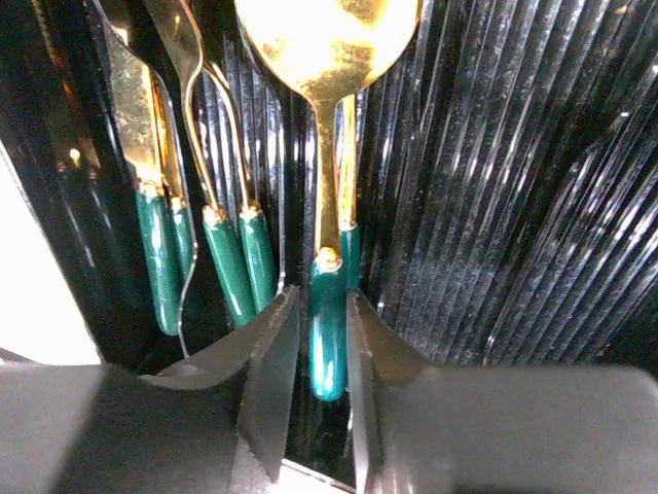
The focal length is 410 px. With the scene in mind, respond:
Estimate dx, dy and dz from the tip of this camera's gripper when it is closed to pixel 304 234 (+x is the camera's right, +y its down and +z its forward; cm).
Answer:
(-0.7, -2.3, 1.1)

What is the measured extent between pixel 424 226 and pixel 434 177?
0.77 inches

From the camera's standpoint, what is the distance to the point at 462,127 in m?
0.119

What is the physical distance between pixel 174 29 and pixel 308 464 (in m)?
0.188

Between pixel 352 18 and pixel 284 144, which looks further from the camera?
pixel 284 144

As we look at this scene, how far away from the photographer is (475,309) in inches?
6.19

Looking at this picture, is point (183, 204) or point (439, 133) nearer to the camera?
point (439, 133)

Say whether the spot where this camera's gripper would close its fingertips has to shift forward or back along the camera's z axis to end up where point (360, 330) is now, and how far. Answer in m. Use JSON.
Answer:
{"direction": "back", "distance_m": 0.046}

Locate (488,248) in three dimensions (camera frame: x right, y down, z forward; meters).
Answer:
(0.052, 0.002, 0.140)

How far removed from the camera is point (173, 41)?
11.8 cm

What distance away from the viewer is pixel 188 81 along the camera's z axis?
0.124 m

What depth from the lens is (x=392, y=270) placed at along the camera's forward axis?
15.9cm

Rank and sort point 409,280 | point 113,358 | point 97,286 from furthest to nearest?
point 113,358, point 97,286, point 409,280

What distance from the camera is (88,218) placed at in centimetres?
16.8

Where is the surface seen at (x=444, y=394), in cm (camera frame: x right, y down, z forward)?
(1.1, 1.6, 4.2)

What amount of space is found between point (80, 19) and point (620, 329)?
0.218m

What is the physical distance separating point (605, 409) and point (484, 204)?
0.107 m

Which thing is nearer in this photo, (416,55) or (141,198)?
(416,55)

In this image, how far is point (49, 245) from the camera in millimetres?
155

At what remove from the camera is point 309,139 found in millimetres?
137

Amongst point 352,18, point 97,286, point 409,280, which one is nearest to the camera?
point 352,18

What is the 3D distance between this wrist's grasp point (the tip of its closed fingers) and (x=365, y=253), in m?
0.024

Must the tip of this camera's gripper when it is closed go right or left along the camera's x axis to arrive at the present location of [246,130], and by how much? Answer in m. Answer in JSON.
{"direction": "left", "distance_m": 0.027}

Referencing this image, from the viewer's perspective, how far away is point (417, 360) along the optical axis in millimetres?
82

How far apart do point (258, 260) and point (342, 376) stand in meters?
0.057

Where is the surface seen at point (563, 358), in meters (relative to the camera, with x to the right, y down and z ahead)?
(0.088, 0.045, 0.156)

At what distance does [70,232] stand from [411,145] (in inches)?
5.44
